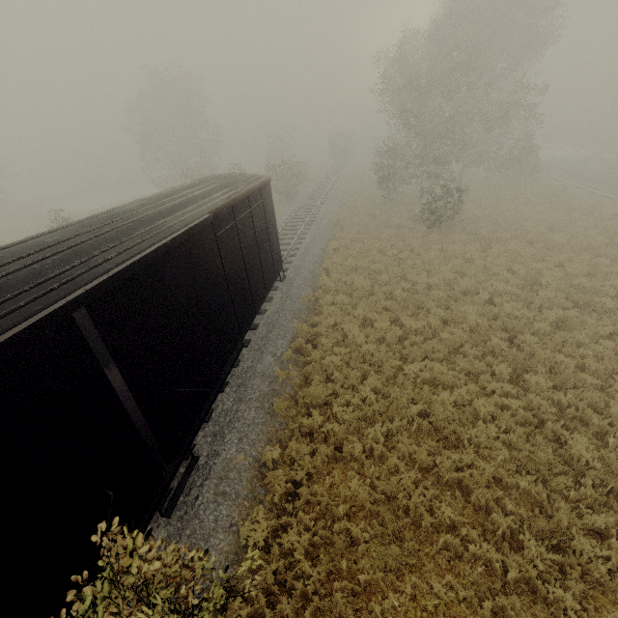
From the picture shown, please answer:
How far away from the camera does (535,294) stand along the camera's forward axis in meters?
12.5

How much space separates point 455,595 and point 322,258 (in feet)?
48.1

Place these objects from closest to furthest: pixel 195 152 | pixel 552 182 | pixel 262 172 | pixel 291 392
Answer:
1. pixel 291 392
2. pixel 552 182
3. pixel 195 152
4. pixel 262 172

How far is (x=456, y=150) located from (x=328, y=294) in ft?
57.6

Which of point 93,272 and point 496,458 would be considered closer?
point 93,272

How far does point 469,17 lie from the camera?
2245 centimetres

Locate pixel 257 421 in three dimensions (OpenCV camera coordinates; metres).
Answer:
(-1.33, 2.90, 7.95)

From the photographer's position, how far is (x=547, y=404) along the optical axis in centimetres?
771

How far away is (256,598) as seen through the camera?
516 centimetres

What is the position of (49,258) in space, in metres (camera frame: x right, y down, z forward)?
(-3.67, -0.72, 4.38)

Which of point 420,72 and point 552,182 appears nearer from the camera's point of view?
point 420,72

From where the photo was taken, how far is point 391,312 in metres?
12.5

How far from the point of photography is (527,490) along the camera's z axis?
6.27 meters

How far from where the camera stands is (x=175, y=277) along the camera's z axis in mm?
5719

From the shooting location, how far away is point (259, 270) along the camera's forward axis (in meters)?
10.3

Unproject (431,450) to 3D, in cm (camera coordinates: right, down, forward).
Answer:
(288, 333, 728)

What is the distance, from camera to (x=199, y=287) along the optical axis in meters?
6.60

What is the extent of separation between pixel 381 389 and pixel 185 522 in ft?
18.8

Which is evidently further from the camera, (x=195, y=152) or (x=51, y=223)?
(x=195, y=152)

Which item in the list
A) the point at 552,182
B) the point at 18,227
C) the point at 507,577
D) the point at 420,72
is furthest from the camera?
the point at 18,227

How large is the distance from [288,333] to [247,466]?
5.11 m
